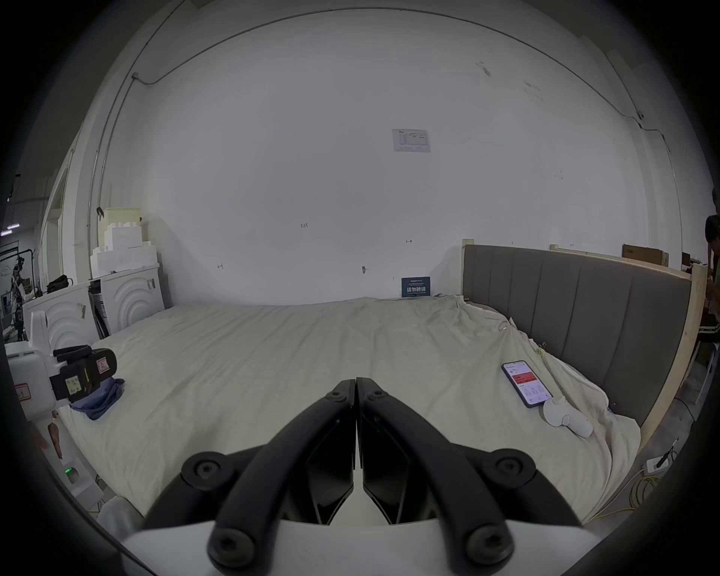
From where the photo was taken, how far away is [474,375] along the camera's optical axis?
452 millimetres

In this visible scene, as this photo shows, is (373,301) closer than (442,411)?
No

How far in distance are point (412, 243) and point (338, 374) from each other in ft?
2.991

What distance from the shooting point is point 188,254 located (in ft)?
4.054

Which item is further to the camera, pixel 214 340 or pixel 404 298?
pixel 404 298

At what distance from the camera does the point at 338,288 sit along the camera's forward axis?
126.5cm

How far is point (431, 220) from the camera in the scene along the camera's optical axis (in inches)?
46.20

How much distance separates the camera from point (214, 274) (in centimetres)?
126.1

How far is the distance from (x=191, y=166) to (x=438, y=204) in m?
1.770

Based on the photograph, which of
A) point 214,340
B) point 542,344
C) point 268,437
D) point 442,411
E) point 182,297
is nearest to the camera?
point 268,437

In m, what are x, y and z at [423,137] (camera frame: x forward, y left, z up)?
(1.061, -0.388, 0.928)

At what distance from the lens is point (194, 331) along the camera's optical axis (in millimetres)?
768

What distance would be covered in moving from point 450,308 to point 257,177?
4.389 feet

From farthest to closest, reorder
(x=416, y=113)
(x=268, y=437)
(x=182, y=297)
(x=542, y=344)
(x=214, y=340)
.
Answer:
(x=182, y=297)
(x=416, y=113)
(x=214, y=340)
(x=542, y=344)
(x=268, y=437)

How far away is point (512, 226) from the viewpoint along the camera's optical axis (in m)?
1.156

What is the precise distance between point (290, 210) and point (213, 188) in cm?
63.2

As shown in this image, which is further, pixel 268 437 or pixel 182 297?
pixel 182 297

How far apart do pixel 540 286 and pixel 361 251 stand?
92.7 cm

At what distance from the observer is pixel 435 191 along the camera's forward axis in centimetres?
113.5

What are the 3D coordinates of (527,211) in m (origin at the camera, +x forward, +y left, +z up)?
(1.126, -1.162, 0.539)

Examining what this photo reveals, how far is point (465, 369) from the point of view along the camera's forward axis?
1.585 ft

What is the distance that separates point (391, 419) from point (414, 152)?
4.508 feet

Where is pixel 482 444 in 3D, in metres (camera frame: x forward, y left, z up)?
(0.267, -0.214, -0.274)
